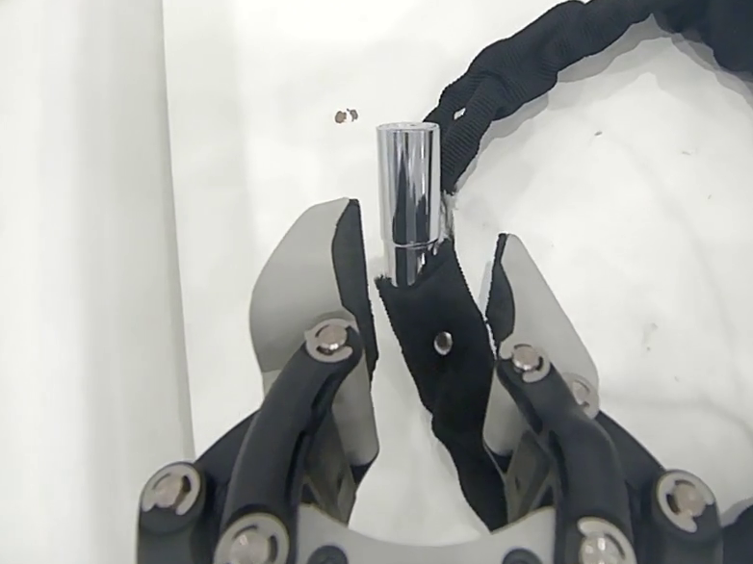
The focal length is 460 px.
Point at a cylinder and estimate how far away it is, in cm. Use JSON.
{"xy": [409, 151], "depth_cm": 12.8}
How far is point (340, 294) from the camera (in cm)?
9.9
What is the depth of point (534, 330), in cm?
10.0
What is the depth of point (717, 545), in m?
0.065
